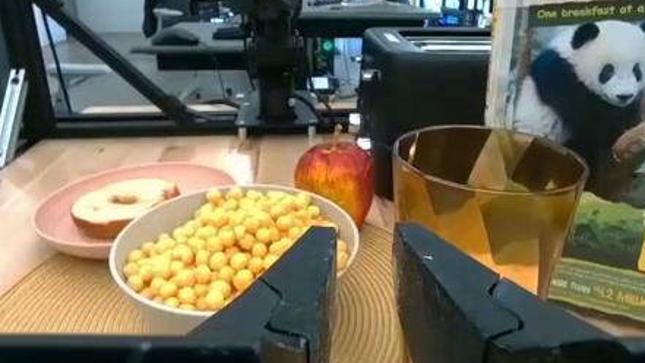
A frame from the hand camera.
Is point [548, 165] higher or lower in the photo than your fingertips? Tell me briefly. Point [548, 165] is higher in the photo.
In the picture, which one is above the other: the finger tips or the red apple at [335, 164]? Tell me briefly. In the picture, the red apple at [335, 164] is above the finger tips.
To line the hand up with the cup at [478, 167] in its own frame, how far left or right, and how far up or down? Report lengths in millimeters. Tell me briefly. It's 80 millimeters right and 49 millimeters down.
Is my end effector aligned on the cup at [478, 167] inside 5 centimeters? no
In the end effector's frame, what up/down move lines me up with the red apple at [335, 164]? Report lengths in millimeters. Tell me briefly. You'd move 110 millimeters down.
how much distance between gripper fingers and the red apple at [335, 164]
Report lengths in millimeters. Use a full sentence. The gap from the gripper tips to the red apple at [335, 164] is around 333 millimeters.
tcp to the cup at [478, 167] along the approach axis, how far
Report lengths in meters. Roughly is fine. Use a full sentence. Counting only the direction the gripper points, the cup at [478, 167] is ahead of the jaw tips by 0.16 meters.
